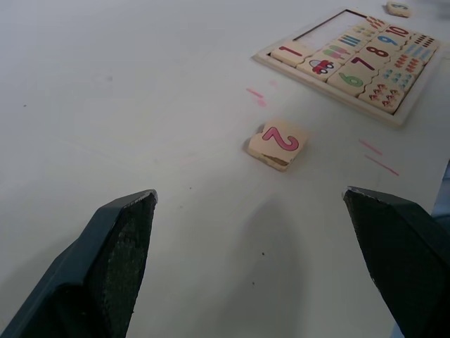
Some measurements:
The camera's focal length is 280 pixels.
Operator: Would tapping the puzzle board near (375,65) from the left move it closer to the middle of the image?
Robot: No.
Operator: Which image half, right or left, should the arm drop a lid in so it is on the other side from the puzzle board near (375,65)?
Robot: Left.
